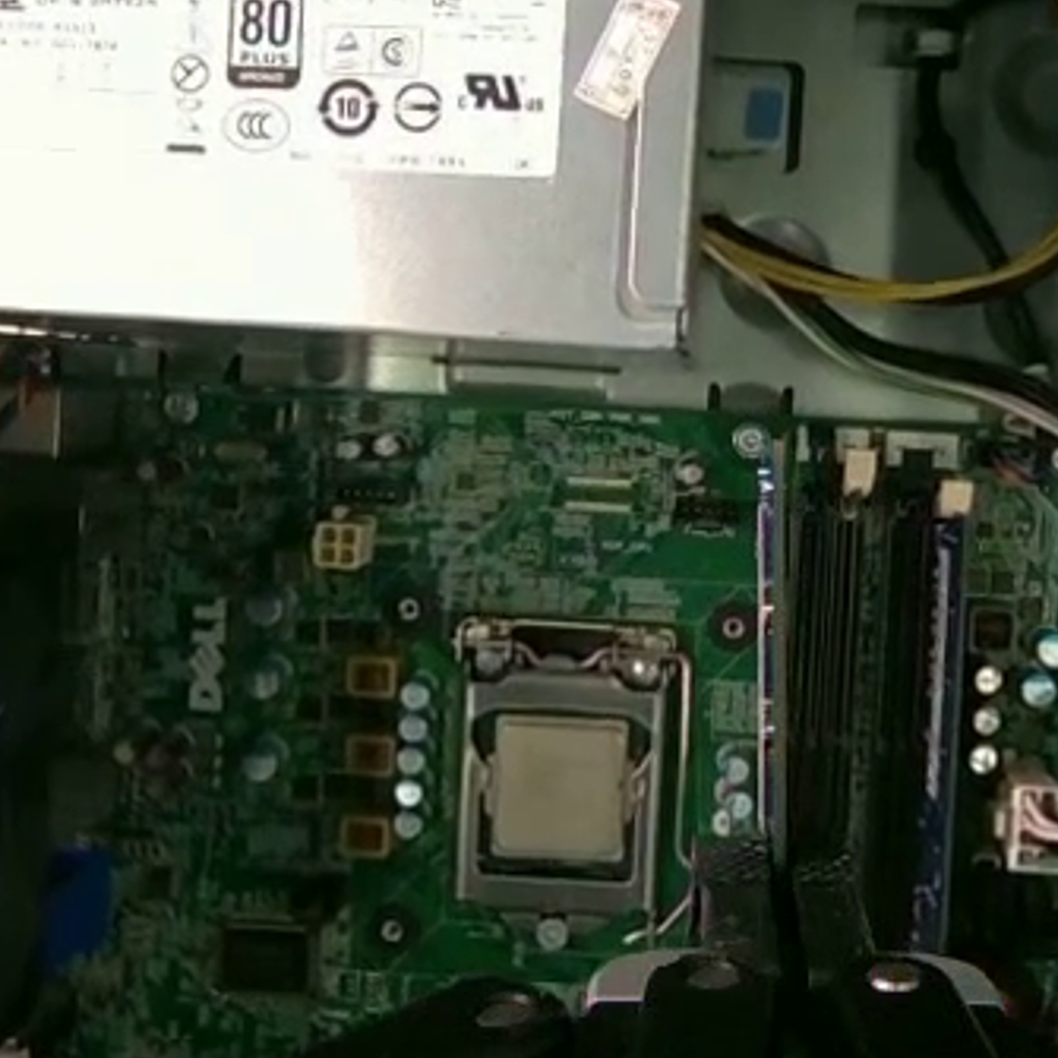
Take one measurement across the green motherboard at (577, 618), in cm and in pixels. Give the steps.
Physical span: about 13.3 cm
Opposite edges: (567, 990), (584, 409)
Span in the image = sqrt((584 - 567)^2 + (990 - 409)^2) = 581 px
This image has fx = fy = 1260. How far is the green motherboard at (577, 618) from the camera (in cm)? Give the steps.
Depth = focal length * physical span / span in the image = 1260 * 13.3 / 581 = 28.8 cm
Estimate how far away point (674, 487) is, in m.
0.288
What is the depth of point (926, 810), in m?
0.276
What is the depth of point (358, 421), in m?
0.289
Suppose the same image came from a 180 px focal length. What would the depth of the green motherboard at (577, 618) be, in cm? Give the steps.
Depth = focal length * physical span / span in the image = 180 * 13.3 / 581 = 4.1 cm
